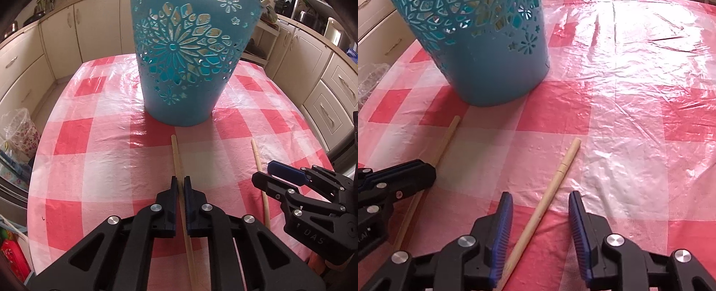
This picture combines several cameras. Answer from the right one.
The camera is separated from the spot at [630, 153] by 5.5 in.
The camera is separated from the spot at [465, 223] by 5.4 in.
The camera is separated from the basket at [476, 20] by 4.9 in.
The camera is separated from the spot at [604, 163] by 5.5 in.
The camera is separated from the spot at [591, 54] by 8.1 in.
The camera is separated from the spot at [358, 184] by 4.7 in.
